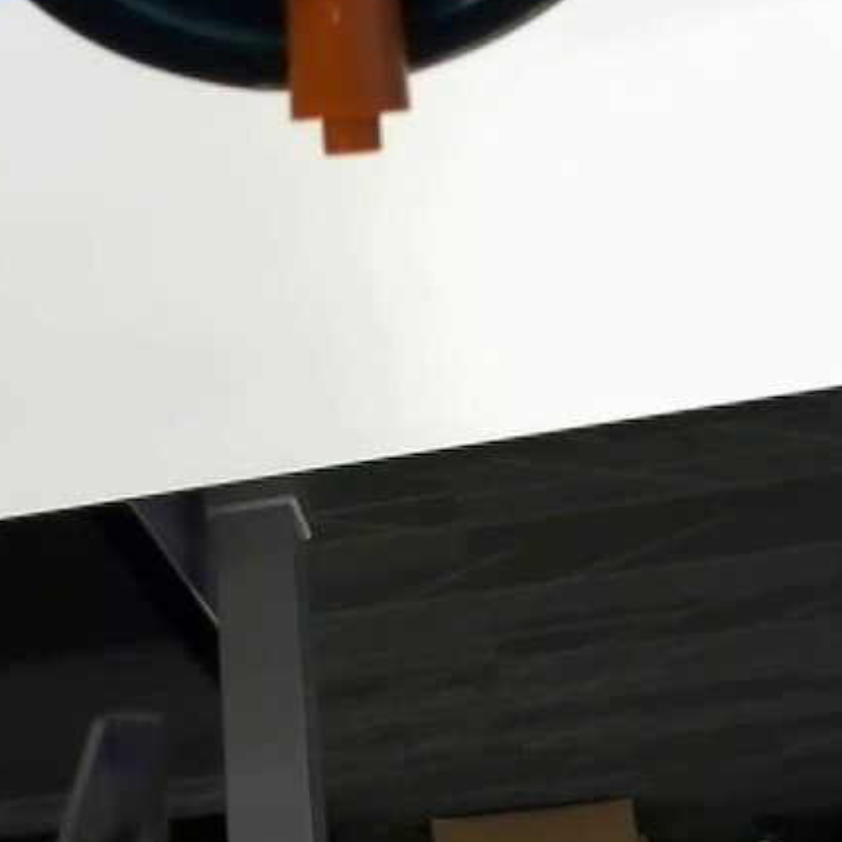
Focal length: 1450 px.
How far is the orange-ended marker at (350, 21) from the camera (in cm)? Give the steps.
Physical size ≈ 1.6 cm
Edges: (287, 25), (401, 18)
Size in the image = √((401 - 287)² + (25 - 18)²) = 114 px
Depth = focal length · physical size / size in the image = 1450 · 1.6 / 114 = 20.4 cm
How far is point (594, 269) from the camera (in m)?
0.428
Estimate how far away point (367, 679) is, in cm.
308.0
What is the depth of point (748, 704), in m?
3.346
